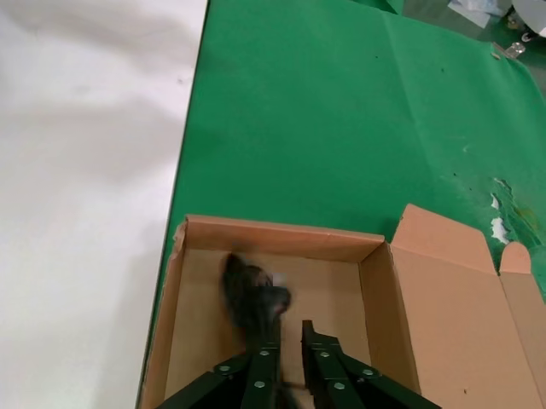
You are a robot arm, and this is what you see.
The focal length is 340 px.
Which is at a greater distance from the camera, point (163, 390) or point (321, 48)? Point (321, 48)
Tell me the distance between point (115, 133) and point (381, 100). 34.0 cm
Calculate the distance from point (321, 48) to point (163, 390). 45.9 cm
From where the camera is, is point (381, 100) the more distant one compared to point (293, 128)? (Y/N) Y
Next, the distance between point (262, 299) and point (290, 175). 14.6 cm
